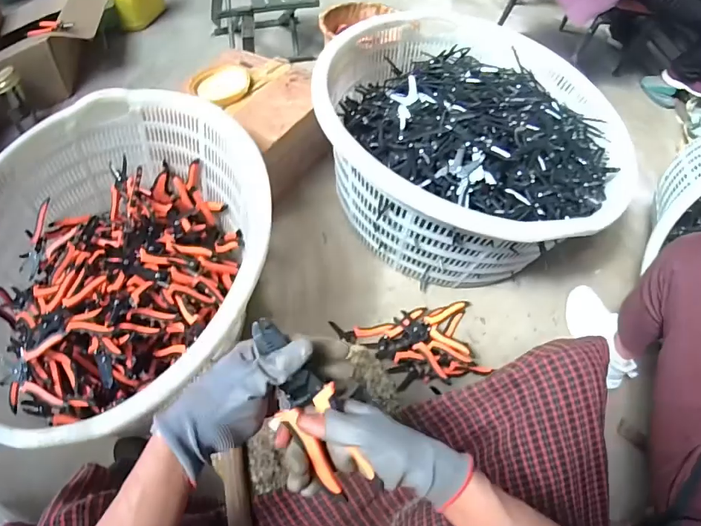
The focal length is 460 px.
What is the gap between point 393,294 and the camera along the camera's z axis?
3.110ft

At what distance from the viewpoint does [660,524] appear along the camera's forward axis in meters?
0.481

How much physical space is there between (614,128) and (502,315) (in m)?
0.504

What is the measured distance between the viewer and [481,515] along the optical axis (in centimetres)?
32.3

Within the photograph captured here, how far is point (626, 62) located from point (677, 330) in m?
1.663

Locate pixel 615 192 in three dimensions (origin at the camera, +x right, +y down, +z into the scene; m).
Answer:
(0.508, -0.157, 0.784)

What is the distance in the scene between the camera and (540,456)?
16.98 inches

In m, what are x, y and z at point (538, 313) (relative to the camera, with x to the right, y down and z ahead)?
(0.423, 0.107, 0.967)

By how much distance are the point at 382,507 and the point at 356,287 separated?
0.522 m

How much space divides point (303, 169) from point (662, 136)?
4.368ft

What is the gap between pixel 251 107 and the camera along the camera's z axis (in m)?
0.884

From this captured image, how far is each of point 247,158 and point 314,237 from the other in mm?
344

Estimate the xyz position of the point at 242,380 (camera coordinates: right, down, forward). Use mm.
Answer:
(-81, 84, 324)

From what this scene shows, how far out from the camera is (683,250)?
1.838ft

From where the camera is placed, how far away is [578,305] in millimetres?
953

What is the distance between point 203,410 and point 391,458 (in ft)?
0.495

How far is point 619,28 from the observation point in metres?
1.747

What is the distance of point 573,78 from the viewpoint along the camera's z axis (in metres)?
0.962
